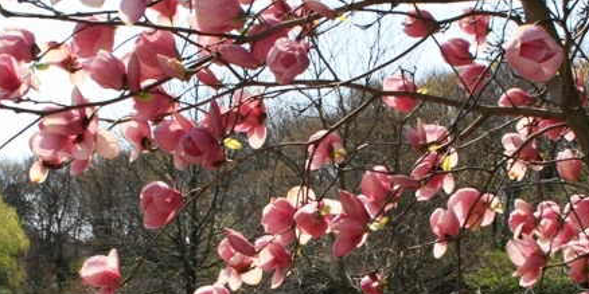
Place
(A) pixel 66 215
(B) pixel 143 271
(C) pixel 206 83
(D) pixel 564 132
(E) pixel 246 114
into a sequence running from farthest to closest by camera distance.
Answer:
(A) pixel 66 215 > (B) pixel 143 271 > (D) pixel 564 132 > (E) pixel 246 114 > (C) pixel 206 83

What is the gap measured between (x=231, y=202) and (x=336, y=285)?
4.95 meters

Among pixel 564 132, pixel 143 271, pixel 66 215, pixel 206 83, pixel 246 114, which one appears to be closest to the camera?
pixel 206 83

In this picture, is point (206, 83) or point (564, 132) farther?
point (564, 132)

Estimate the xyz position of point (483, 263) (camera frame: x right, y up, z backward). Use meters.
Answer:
(1.84, -1.14, -8.17)

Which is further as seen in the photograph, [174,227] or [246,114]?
[174,227]

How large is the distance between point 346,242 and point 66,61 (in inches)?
17.7

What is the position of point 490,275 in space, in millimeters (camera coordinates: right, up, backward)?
(2153, -1420, -9238)

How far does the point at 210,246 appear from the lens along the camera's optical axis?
11.6 m

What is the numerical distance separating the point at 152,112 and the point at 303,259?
6494 millimetres

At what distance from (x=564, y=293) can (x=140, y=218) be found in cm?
591

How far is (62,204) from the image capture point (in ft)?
108

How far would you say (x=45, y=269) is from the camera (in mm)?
25326

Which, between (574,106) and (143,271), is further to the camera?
(143,271)

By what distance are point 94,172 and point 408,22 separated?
1426 cm

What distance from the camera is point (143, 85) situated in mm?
1053

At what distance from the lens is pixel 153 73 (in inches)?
39.3

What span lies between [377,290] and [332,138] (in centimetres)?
31

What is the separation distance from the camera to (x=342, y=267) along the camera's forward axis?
23.9 ft

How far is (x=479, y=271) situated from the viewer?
8043 mm

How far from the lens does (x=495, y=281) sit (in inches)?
334

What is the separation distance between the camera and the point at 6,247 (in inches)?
1139

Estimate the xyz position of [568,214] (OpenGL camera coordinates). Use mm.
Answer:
(473, -116, -1446)
